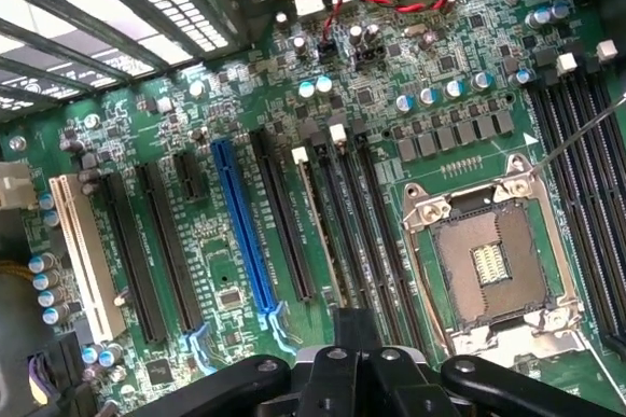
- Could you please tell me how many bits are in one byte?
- Eight bits
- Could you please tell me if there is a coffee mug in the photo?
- No, there isn't.
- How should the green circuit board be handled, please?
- Gently by its edges, while grounded against static.
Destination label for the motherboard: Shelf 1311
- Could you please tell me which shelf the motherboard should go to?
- Shelf 1311
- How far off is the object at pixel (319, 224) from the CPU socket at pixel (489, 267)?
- 9.2 cm
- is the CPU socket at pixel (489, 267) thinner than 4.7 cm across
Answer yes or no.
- No
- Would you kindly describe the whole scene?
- A green computer motherboard is seen from above, with a metal-framed processor socket on the right and rows of long slots in black, blue and cream. Small capacitors and chips are scattered across the board, and a vented metal panel is at the upper left. A black gripper reaches in from the bottom edge.
